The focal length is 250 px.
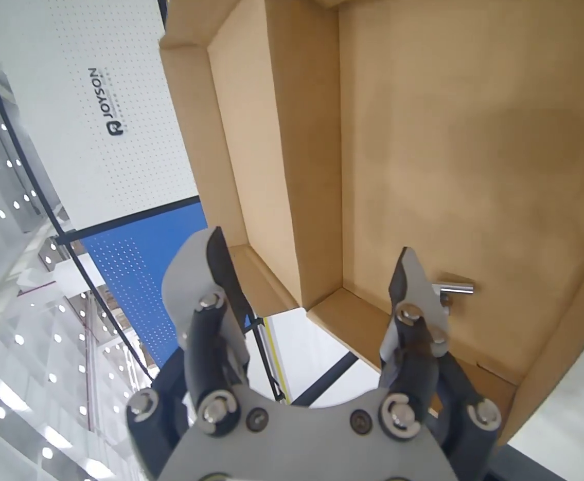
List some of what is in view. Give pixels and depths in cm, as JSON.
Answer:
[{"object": "small bent metal pin", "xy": [454, 289], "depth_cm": 18.8}]

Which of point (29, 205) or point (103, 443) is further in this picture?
point (29, 205)

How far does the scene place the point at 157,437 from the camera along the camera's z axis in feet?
0.207

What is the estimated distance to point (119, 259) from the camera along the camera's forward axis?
1392 millimetres

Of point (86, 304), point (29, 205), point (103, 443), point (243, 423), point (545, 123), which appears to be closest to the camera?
point (243, 423)

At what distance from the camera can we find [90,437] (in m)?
2.899

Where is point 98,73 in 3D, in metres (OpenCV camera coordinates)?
(-0.985, -0.851, 1.211)

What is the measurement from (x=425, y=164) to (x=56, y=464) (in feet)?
14.950

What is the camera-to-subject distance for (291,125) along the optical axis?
20.5 cm

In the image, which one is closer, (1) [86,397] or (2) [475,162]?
(2) [475,162]

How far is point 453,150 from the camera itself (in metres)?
0.164

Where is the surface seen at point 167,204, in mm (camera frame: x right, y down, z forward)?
(-732, -211, 1448)

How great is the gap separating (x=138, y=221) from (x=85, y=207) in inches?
11.24

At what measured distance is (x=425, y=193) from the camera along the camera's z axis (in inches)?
7.41

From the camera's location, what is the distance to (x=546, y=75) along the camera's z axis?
115 millimetres

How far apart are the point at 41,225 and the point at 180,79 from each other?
490.5 centimetres

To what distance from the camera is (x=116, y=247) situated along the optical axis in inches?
53.95

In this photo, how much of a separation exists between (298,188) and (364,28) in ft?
0.420
